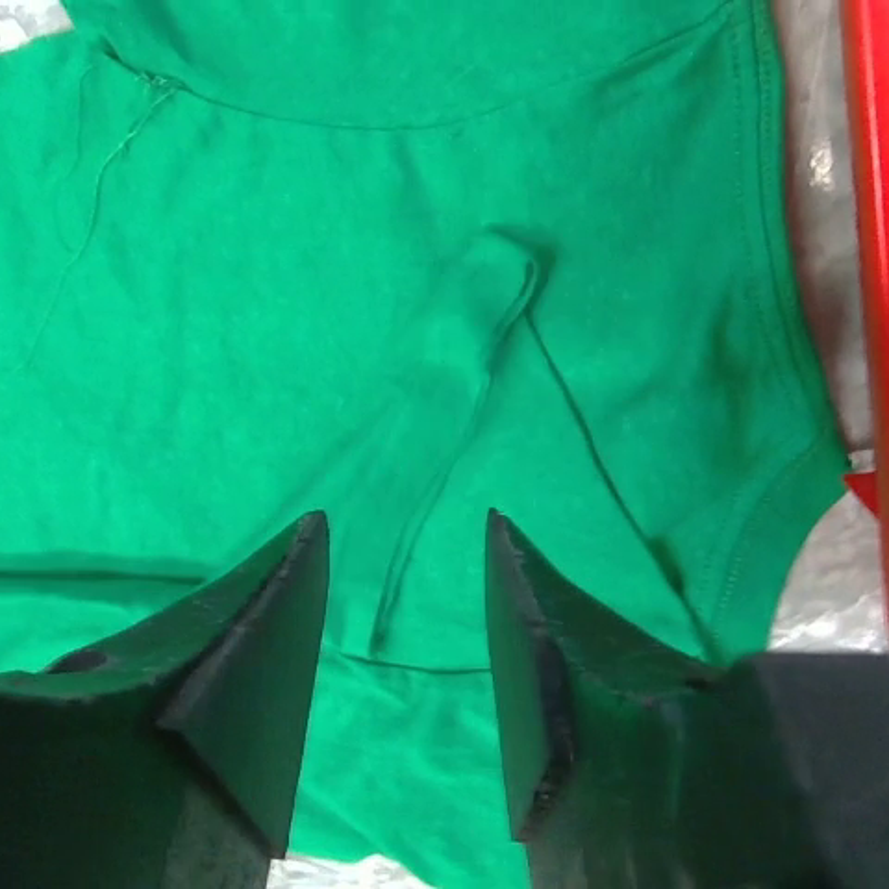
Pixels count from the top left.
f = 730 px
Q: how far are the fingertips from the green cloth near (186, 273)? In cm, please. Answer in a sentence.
The gap between the jaw tips and the green cloth is about 15.6 centimeters.
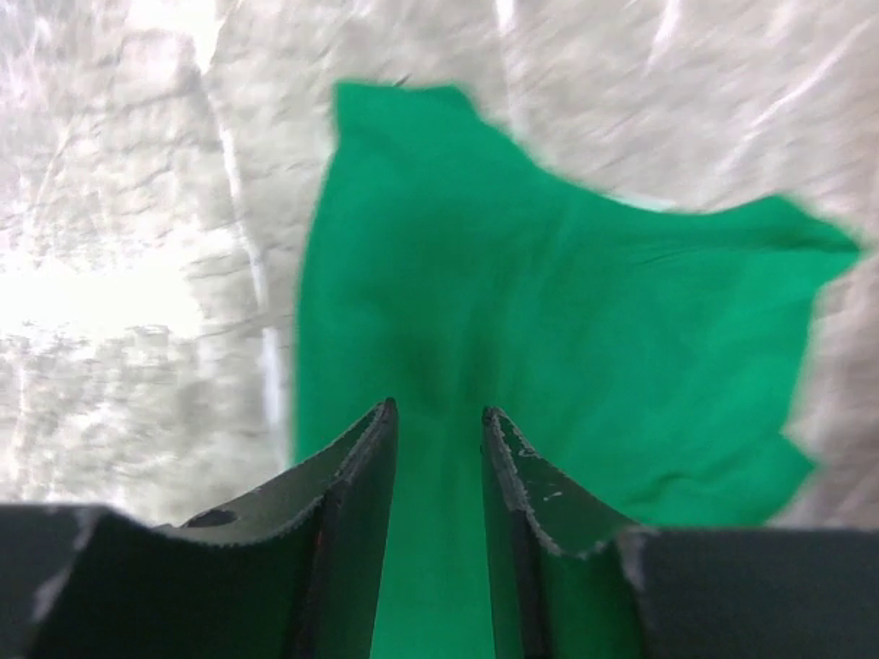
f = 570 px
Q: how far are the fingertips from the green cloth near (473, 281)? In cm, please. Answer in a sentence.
The gap between the jaw tips and the green cloth is about 6.2 centimeters.
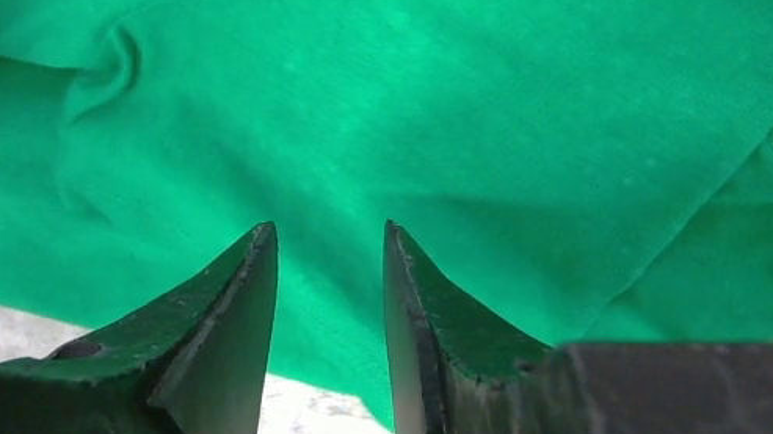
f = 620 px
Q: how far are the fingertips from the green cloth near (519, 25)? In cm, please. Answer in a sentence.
The gap between the jaw tips and the green cloth is about 7.0 centimeters.
